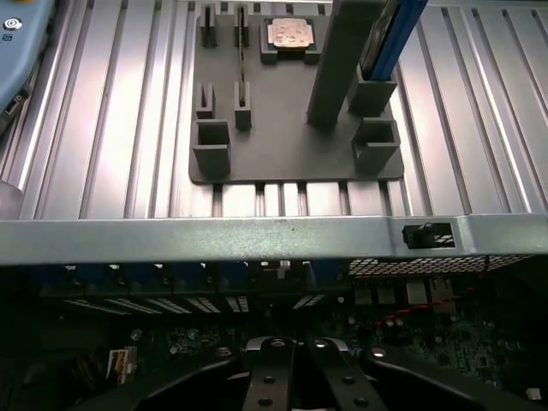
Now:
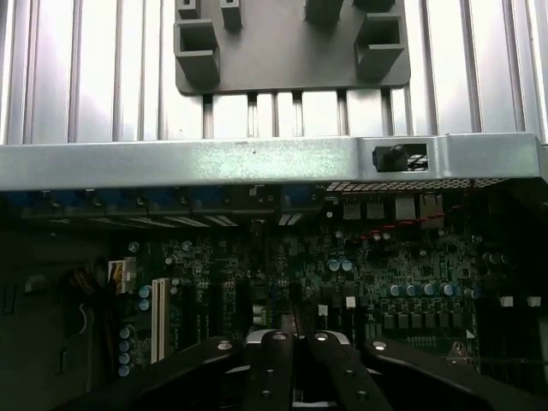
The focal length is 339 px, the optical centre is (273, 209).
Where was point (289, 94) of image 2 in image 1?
[294, 185]
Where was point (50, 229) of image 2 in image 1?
[58, 312]
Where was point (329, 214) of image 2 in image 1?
[340, 299]
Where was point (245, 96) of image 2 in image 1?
[253, 186]
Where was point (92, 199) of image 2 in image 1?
[118, 276]
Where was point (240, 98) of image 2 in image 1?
[248, 188]
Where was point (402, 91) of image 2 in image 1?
[398, 183]
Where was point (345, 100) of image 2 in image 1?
[346, 191]
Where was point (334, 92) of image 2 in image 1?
[336, 184]
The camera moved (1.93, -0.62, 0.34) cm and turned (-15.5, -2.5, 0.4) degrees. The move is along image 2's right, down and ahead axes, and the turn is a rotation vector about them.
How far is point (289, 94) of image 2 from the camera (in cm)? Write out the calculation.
Match in image 1: (294, 185)
Lens distortion: small
With the camera's turn undone = (294, 185) rotated by (15.5, 2.5, -0.4) degrees = (310, 88)
Disparity in x = 310 − 289 = 21 px
Pixels from centre = 310 − 273 = 37 px
Depth = (focal length × move right − pixels from centre × move ahead) ÷ disparity = (339 × 1.93 − 37 × 0.34) ÷ 21 = (654.27 − 12.58) ÷ 21 = 641.69 ÷ 21 = 30.6 cm
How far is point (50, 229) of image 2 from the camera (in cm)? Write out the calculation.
Match in image 1: (58, 312)
Lens distortion: small
With the camera's turn undone = (58, 312) rotated by (15.5, 2.5, -0.4) degrees = (87, 217)
Disparity in x = 87 − 50 = 37 px
Pixels from centre = 87 − 273 = -186 px
Depth = (focal length × move right − pixels from centre × move ahead) ÷ disparity = (339 × 1.93 − (-186) × 0.34) ÷ 37 = (654.27 − (-63.24)) ÷ 37 = 717.51 ÷ 37 = 19.4 cm
